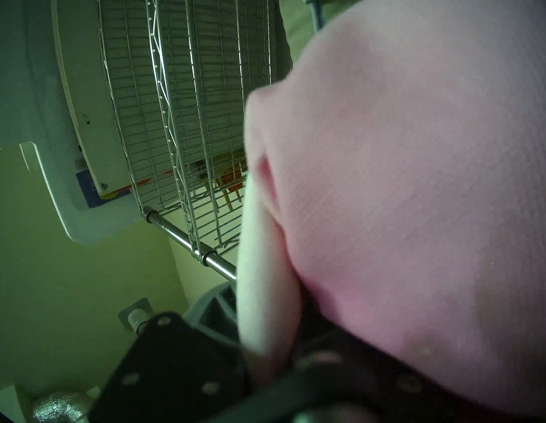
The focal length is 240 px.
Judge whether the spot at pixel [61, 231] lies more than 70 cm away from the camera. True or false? True.
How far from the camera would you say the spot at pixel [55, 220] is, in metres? It's 1.342 m away.
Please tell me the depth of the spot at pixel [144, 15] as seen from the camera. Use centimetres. Estimated at 41.6 cm.
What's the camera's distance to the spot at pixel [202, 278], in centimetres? Roughly 191.3 cm.
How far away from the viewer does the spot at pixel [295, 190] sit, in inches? 3.2 in from the camera.
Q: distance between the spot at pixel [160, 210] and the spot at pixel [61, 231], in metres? Approximately 1.357 m.
